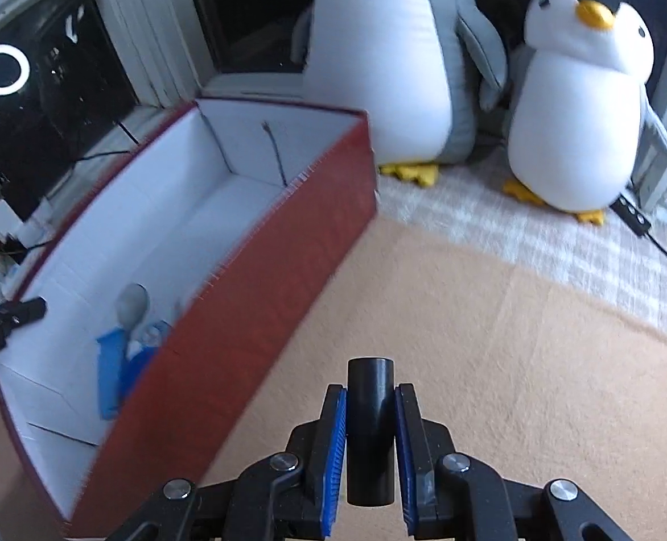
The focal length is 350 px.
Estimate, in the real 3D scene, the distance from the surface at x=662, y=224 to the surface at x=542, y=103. 8.3 inches
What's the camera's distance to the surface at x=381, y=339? 9.4 inches
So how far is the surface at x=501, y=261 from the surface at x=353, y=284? 4.7 inches
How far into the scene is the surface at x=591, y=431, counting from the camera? 6.7 inches
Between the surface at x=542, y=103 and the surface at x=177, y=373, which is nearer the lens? the surface at x=177, y=373
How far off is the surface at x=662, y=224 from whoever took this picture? 10.0 inches
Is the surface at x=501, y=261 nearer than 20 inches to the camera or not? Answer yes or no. yes
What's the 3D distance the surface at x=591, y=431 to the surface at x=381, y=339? 6.5 inches
